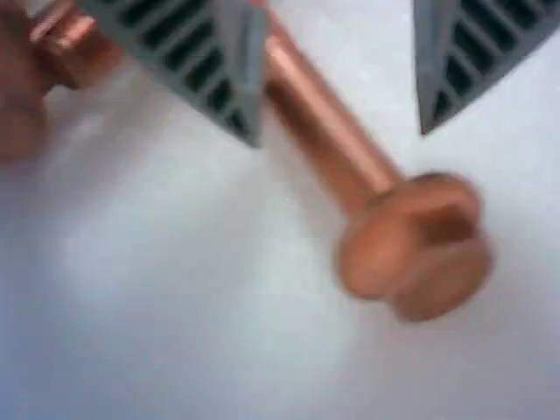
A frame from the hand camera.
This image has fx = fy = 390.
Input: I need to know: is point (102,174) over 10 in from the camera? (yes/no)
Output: No
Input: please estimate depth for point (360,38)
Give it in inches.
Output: 5.4 in
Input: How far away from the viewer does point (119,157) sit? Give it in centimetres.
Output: 14.9 cm
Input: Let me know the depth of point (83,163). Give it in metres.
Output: 0.149 m
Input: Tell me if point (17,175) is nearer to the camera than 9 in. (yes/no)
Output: Yes
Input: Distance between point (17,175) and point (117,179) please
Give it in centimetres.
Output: 3.7 cm
